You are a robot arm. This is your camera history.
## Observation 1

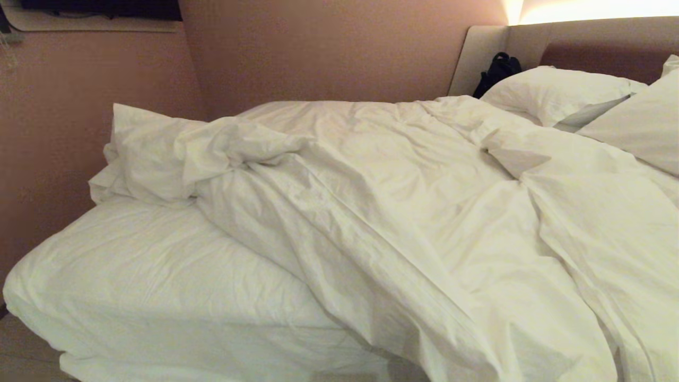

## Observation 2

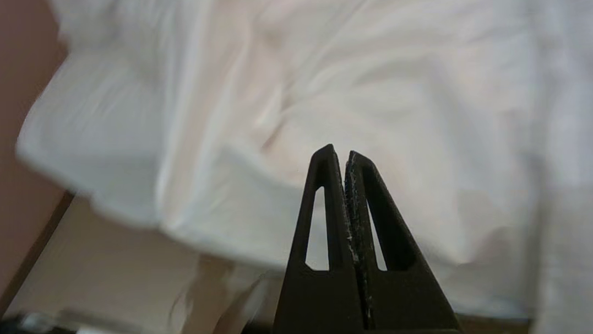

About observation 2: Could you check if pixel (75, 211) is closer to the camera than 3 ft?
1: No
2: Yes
1: No
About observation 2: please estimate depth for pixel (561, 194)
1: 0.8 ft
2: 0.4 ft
1: 0.8 ft
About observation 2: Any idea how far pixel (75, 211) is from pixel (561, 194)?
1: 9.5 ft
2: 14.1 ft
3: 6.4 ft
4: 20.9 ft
3: 6.4 ft
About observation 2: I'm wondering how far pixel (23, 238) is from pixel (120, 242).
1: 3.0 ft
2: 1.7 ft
2: 1.7 ft
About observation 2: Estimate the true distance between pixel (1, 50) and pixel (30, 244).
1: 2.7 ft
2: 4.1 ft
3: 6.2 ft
1: 2.7 ft
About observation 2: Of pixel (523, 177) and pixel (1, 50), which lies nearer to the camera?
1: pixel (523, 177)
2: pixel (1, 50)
1: pixel (523, 177)
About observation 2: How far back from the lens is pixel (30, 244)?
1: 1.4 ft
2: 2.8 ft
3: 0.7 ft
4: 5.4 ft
4: 5.4 ft
